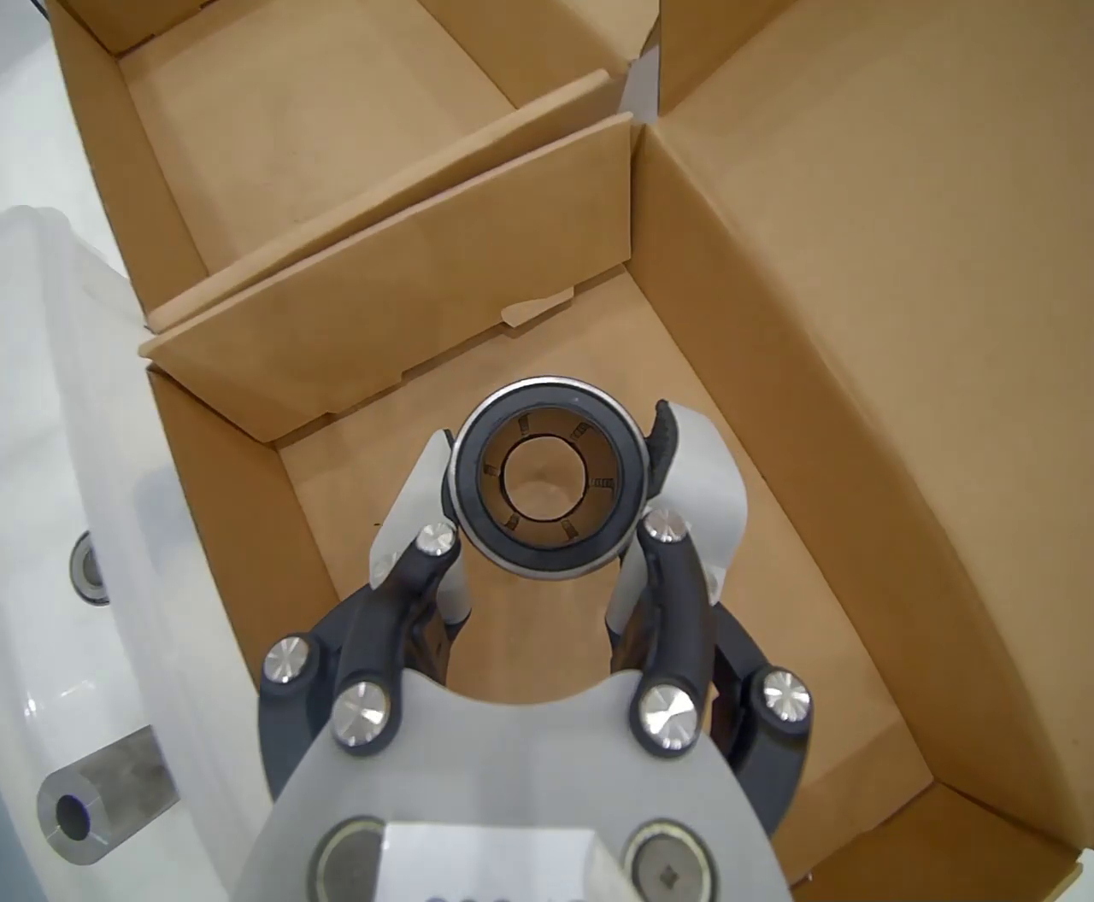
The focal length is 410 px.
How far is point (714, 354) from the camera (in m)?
0.168
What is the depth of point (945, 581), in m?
0.114
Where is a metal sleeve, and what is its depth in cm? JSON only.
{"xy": [598, 530], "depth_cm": 10.4}
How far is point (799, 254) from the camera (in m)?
0.122
